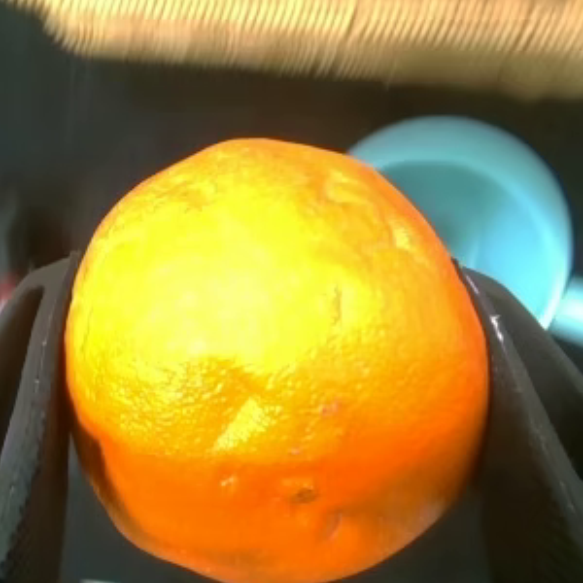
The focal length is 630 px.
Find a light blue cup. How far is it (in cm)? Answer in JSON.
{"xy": [479, 183], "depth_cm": 19.4}
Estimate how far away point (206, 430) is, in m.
0.08
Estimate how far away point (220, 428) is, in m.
0.08
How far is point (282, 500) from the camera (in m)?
0.08
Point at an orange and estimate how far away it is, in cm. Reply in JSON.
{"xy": [280, 377], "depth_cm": 7.7}
